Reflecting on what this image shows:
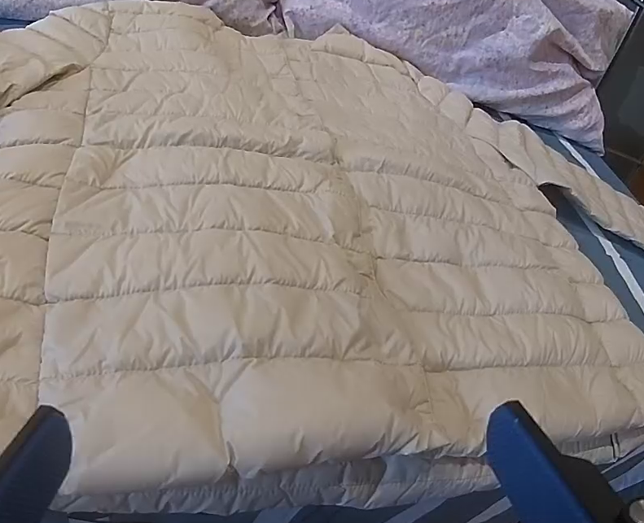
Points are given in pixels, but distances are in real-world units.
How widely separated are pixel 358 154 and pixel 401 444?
255 mm

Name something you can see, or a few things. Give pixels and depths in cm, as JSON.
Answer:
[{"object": "cream puffer jacket", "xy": [251, 245], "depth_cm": 28.3}]

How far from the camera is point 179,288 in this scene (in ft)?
0.813

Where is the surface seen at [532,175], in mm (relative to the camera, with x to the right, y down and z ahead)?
(233, -95, 514)

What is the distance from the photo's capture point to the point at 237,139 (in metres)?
0.362

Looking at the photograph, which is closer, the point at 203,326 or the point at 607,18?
the point at 203,326

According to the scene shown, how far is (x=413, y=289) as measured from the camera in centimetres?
32.5

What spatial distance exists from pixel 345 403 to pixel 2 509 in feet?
0.563

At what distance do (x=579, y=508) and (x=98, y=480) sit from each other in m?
0.178

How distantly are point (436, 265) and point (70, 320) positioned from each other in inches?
9.55

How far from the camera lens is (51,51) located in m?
0.391

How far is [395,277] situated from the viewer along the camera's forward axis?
328 mm

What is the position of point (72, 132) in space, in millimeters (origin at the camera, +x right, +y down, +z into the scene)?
(-178, -95, 322)

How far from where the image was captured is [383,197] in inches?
14.94

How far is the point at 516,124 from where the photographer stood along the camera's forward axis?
2.065 feet

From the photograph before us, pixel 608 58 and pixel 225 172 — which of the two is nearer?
pixel 225 172

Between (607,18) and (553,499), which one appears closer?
(553,499)

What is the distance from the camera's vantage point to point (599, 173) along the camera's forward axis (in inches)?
28.51
